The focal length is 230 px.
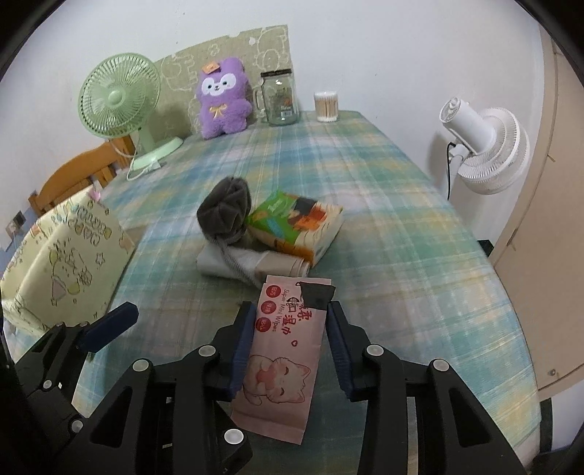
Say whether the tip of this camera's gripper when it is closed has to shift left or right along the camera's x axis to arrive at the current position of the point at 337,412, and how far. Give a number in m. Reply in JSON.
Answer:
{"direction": "right", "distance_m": 0.026}

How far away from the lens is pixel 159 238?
237mm

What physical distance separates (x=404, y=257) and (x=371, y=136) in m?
0.305

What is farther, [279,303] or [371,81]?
[371,81]

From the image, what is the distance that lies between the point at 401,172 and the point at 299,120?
335 millimetres

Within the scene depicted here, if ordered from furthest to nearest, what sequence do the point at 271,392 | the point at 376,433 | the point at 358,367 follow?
the point at 271,392 > the point at 358,367 > the point at 376,433

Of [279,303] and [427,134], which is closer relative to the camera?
[279,303]

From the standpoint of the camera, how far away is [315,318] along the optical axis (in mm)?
113

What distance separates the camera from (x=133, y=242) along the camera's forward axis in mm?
228

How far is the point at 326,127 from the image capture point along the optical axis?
1.400 ft

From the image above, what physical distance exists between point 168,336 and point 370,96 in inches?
27.30

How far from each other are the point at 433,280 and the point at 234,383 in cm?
15.9

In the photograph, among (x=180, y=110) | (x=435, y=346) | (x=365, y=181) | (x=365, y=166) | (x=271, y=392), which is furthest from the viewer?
(x=180, y=110)

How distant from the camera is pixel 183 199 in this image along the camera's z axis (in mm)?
291

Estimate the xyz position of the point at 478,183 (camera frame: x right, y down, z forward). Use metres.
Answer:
(0.493, -0.178, 0.415)

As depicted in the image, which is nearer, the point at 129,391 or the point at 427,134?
the point at 129,391

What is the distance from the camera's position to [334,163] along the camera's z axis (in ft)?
0.977

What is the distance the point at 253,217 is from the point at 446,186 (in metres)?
0.634

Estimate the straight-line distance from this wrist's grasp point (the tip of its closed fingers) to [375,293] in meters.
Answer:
0.066

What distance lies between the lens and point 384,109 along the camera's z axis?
52.2cm

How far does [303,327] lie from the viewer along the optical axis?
111mm

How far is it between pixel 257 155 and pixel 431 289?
32.7 centimetres

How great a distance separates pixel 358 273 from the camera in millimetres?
169

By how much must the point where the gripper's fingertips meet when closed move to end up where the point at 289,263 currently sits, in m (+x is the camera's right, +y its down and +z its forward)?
(-0.002, -0.028, 0.030)

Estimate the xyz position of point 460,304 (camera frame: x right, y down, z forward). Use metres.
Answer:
(0.131, 0.041, 0.133)

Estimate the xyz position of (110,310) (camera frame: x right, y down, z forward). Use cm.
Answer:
(-18.5, 6.0, 17.1)

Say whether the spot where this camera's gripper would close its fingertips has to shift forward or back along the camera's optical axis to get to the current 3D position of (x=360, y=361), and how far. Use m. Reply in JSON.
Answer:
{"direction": "back", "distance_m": 0.058}
